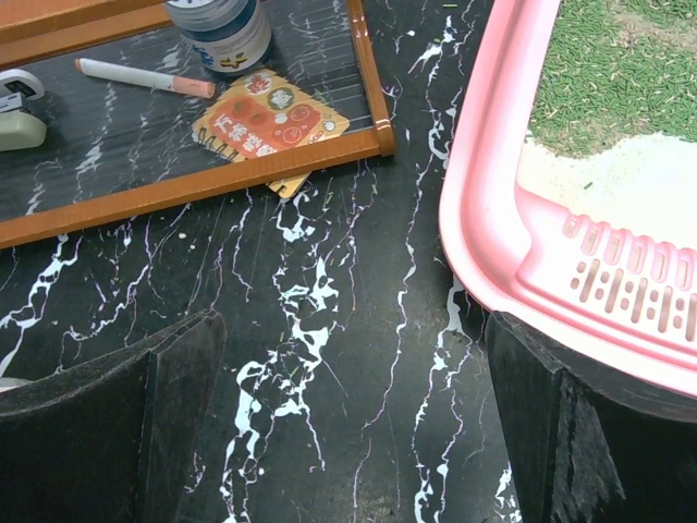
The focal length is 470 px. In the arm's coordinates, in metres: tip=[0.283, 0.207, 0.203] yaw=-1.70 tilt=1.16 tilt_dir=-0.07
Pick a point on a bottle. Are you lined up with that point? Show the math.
Bottle: pixel (223, 26)
Going straight down, the gripper lands at: (398, 366)
Error right in the picture ≈ -0.117 m
Error up in the picture ≈ 0.244 m
Picture right, in the arm's axes = (cos(yaw), sin(yaw)) = (cos(-1.70), sin(-1.70)) = (-0.129, -0.992)
Picture up, in the arm's axes = (-sin(yaw), cos(yaw)) = (0.992, -0.129)
Move = error right * picture right + error up * picture up = -0.117 * (-0.129, -0.992) + 0.244 * (0.992, -0.129) = (0.257, 0.085) m
New position = tip + move = (0.283, 0.207) + (0.257, 0.085) = (0.540, 0.292) m
Distance to move = sqrt(0.257^2 + 0.085^2) = 0.271 m
Lined up (within 0.02 m)? 0.271 >= 0.02, so no
